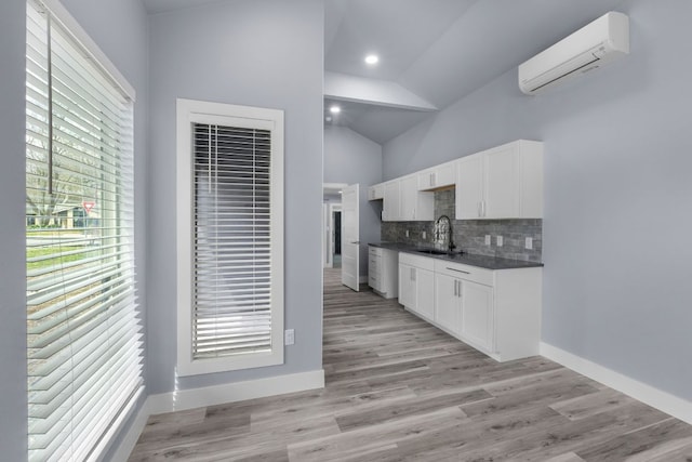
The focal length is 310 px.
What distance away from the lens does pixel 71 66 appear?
4.21 ft

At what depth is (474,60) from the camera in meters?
3.61

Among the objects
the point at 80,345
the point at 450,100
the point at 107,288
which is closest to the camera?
the point at 80,345

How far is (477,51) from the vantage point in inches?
136

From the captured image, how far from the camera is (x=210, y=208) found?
2227 millimetres

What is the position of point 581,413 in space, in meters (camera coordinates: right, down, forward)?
(1.63, 1.26, 2.16)

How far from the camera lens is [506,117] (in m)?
3.60

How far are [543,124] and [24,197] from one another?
150 inches

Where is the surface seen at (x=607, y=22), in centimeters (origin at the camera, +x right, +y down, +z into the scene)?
(192, -154, 230)

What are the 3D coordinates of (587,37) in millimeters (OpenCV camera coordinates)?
(1862, -1491, 2406)

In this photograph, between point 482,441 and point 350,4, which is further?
point 350,4

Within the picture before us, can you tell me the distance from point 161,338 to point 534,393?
110 inches

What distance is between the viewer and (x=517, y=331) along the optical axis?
9.96ft

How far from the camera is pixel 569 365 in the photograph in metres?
2.84

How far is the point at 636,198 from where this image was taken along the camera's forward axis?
92.8 inches

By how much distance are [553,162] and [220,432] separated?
11.7ft

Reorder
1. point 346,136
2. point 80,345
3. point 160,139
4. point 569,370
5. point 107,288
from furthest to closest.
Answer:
point 346,136 > point 569,370 > point 160,139 > point 107,288 > point 80,345

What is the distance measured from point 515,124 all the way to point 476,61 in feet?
2.89

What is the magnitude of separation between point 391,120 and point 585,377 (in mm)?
4597

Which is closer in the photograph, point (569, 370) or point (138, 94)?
point (138, 94)

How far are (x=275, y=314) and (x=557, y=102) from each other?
127 inches

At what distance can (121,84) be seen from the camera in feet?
5.51

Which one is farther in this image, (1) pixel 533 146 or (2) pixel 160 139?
(1) pixel 533 146
